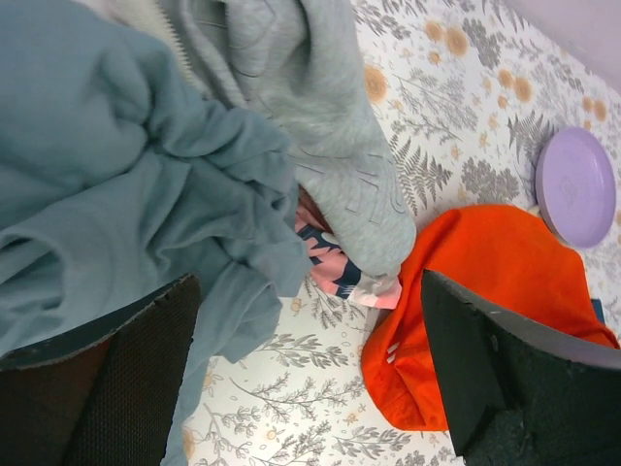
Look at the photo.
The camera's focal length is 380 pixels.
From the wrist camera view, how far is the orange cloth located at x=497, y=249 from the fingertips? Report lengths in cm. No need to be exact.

36

